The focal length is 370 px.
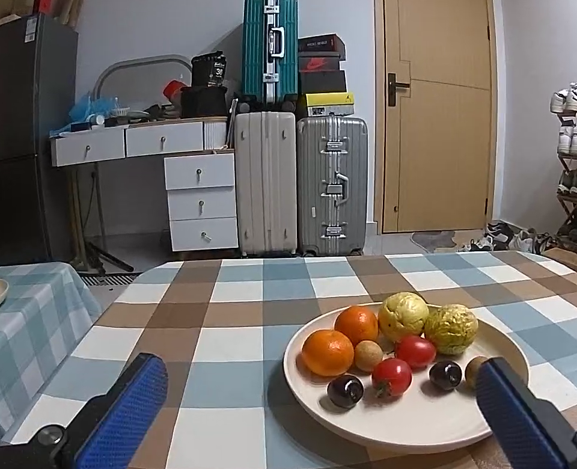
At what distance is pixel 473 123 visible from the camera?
278.3 centimetres

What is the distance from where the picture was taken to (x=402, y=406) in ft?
0.903

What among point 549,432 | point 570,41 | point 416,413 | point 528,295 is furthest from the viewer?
point 570,41

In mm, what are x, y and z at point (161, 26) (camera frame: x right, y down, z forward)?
(-923, -1464, 2213)

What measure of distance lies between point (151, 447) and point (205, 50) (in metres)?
2.563

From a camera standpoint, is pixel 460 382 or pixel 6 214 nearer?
pixel 460 382

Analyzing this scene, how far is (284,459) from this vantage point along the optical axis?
9.08 inches

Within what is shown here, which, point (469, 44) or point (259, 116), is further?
point (469, 44)

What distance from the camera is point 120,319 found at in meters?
0.444

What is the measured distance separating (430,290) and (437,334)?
20.3cm

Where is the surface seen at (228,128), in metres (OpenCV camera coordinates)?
(-0.334, -0.575, 1.949)

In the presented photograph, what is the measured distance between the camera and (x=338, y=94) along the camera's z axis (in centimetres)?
206.3

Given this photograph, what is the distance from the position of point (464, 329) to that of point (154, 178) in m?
2.424

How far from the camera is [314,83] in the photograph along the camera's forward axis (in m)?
2.043

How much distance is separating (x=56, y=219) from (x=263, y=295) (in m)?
2.057

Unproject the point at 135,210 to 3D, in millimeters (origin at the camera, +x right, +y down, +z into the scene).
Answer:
(-1096, -176, 2489)

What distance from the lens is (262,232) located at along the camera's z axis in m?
2.073

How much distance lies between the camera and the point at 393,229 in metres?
2.994

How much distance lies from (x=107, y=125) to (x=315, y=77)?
1.233 metres

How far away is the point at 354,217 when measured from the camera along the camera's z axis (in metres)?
2.133

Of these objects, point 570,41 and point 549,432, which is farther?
point 570,41

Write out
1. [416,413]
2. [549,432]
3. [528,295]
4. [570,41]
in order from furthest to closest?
[570,41], [528,295], [416,413], [549,432]

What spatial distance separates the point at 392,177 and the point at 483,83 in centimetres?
120.9
